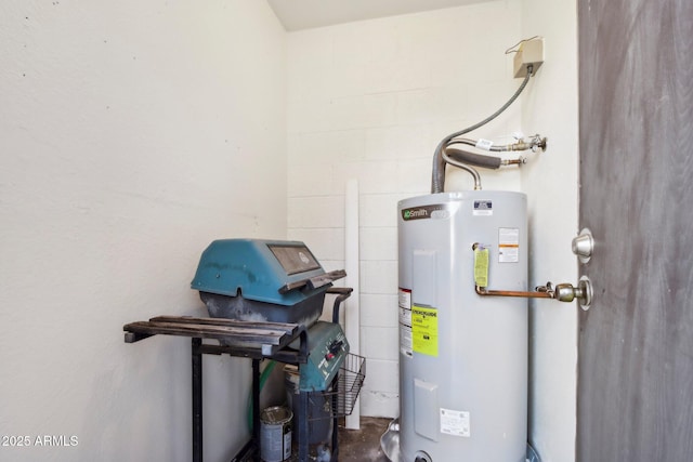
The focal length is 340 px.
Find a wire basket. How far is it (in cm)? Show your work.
Position in the image: (345, 386)
Opposite edges: (331, 417), (360, 356)
Apparent size = sqrt((360 - 331)**2 + (417 - 356)**2) = 68 px
Physical size ~ 32.2 cm
Depth = focal length * physical size / apparent size = 340 * 32.2 / 68 = 161.0 cm
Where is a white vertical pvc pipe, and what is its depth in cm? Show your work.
Position in the image: (351, 280)
Opposite edges: (351, 179), (353, 427)
Apparent size = sqrt((353 - 351)**2 + (427 - 179)**2) = 248 px
Physical size ~ 134.9 cm
Depth = focal length * physical size / apparent size = 340 * 134.9 / 248 = 184.9 cm
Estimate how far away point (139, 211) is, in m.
1.053
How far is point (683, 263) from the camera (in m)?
0.613
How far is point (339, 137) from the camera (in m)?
1.934
